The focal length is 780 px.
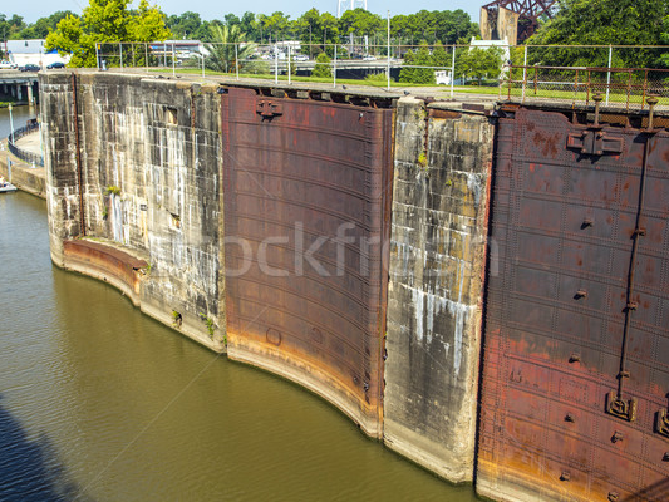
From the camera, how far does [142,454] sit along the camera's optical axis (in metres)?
19.4

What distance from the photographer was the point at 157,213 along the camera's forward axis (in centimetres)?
2667

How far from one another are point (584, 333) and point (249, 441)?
360 inches

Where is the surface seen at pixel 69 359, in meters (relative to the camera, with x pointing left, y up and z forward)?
(8.33, -3.41, 24.39)

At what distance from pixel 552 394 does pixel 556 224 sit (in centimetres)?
344

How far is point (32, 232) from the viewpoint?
38392 mm

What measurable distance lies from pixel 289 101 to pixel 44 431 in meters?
10.9

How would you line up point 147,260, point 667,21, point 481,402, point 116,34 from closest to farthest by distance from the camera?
point 481,402 < point 667,21 < point 147,260 < point 116,34

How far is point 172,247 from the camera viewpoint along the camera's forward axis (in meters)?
26.1

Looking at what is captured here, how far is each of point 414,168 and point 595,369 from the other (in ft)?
18.7

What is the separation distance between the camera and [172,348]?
2532 cm

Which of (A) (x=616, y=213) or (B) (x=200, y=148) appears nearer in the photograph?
(A) (x=616, y=213)

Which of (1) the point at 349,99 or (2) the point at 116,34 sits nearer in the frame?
(1) the point at 349,99

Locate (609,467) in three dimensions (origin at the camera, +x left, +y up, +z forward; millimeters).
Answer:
(-5283, -4162, 15051)

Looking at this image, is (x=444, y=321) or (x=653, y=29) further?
(x=653, y=29)

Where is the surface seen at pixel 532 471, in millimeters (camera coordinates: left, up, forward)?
(-4151, -4612, 16371)

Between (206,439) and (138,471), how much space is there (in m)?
1.97

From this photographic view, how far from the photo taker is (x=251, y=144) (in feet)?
73.4

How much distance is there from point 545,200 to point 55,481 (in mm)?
12906

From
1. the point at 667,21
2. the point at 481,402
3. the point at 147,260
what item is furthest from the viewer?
the point at 147,260

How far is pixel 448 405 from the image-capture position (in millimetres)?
17474

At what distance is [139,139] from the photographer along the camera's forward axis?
27.9m

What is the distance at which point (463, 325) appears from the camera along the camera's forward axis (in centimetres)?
1693
